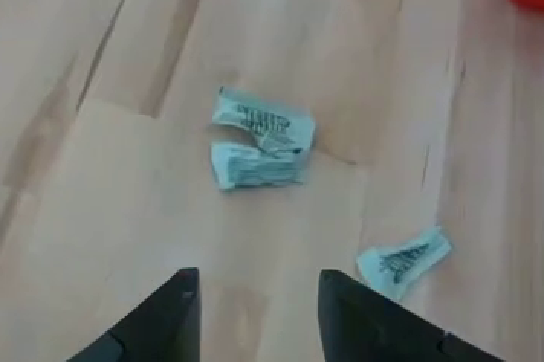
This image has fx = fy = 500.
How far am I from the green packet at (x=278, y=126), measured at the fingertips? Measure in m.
About 0.198 m straight-line.

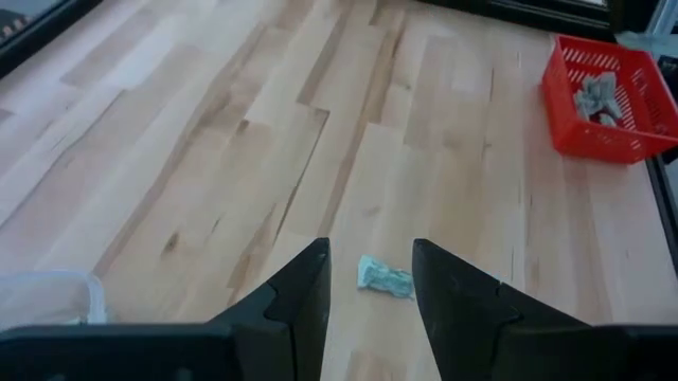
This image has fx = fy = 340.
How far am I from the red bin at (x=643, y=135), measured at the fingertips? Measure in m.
About 0.375 m straight-line.

